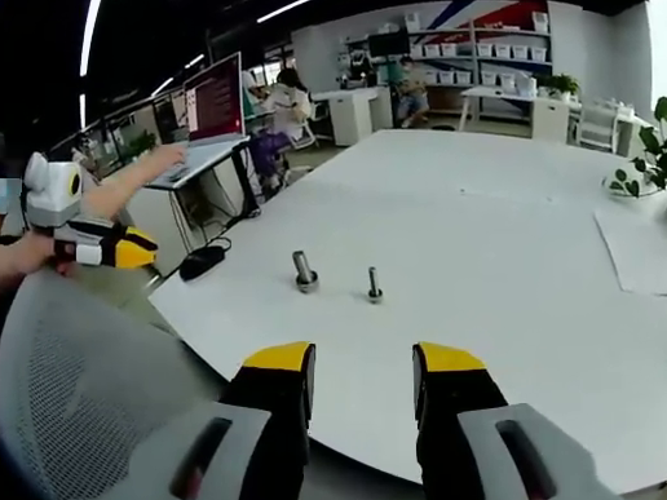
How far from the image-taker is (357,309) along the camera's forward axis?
1.243 feet

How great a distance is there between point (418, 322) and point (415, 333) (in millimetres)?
19

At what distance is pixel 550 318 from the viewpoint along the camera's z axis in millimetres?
272

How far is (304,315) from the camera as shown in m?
0.39

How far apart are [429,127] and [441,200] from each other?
13.270ft

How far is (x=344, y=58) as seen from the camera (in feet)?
14.57

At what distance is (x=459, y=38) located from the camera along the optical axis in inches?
139.58

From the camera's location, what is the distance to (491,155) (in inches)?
28.87

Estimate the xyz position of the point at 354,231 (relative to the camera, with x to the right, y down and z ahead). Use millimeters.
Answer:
(42, -36, 537)

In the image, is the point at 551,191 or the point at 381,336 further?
the point at 551,191

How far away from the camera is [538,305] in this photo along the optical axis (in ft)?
0.97

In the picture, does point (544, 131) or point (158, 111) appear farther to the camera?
point (158, 111)

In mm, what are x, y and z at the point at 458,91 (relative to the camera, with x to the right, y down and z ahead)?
(2377, -3006, 4136)

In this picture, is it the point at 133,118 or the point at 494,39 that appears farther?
the point at 133,118

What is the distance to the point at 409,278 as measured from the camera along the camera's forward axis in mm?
405

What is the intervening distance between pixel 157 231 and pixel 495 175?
6.906ft

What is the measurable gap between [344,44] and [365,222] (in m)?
5.89

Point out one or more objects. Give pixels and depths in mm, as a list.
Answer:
- stud (305,269): 408 mm
- bolt (375,283): 378 mm
